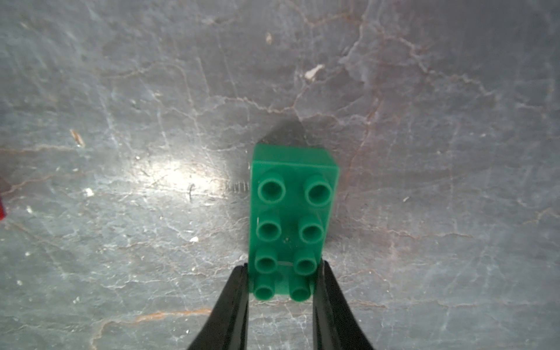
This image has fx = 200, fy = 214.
Query: Which one is farther, camera-wise: the spot at pixel (478, 269) or the spot at pixel (278, 286)?
Result: spot at pixel (478, 269)
Query: Say how far the spot at pixel (245, 79) is from the spot at pixel (308, 132). (in mm)
Result: 32
Query: how far is it the spot at pixel (256, 250) to the spot at pixel (478, 269)
(in mm)
Result: 136
